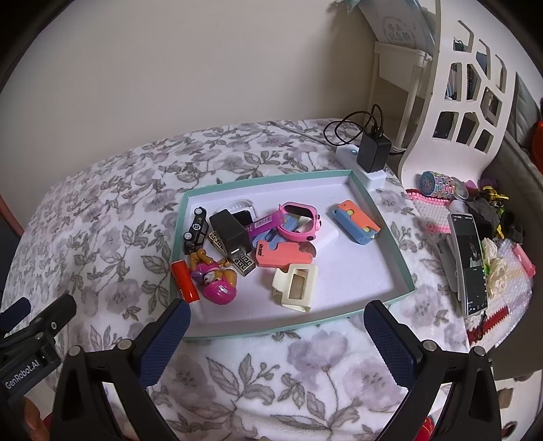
Operator: I need to know if the spot at 352,394 is closer than 40 cm to the camera. Return a boolean.
Robot: true
Operator: From the camera, how far is the spot at 166,134 (centimeters)?
Robot: It's 52.1 cm away.
Operator: From the camera's point of view, is the spot at 111,193 or the spot at 201,404 farther away?
Robot: The spot at 111,193, by depth.
Operator: Determine whether the spot at 383,185 or the spot at 379,307 is closer to the camera.
Robot: That would be the spot at 379,307.
Operator: Using depth, how far is the spot at 352,394 from the spot at 383,185 (centimeters)?
Robot: I get 35.6 cm.
Operator: Estimate how far from the lens the spot at 316,183 is. [centimeters]
Robot: The spot at 316,183 sits about 35.0 cm away.
Operator: How far do you reckon the spot at 166,134 is from the spot at 379,307 (centimeters)?
Robot: Just about 68.0 cm.
